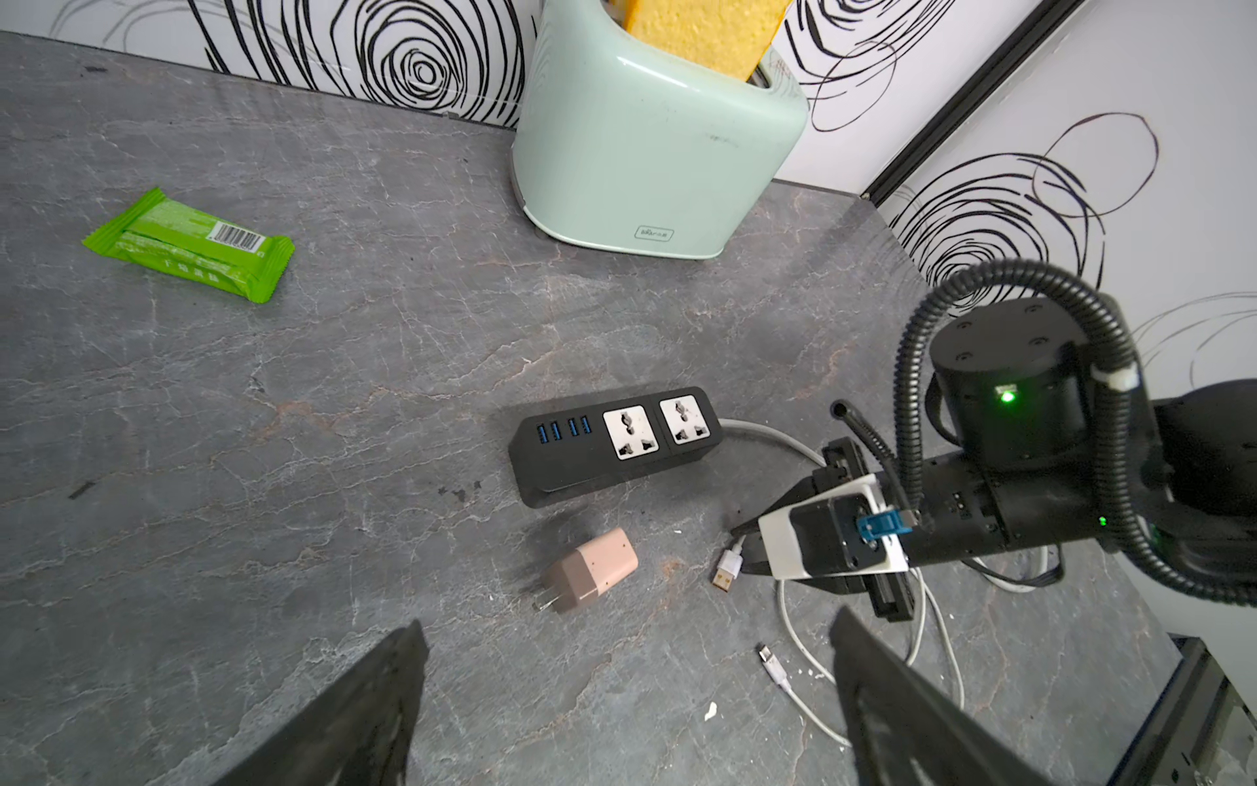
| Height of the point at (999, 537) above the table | 5.6 in |
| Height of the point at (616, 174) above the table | 3.5 in |
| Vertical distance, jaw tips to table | 7.3 in |
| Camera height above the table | 11.2 in |
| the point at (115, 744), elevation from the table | 0.0 in |
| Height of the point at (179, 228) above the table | 0.7 in |
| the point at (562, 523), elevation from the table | 0.0 in |
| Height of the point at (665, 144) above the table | 4.7 in |
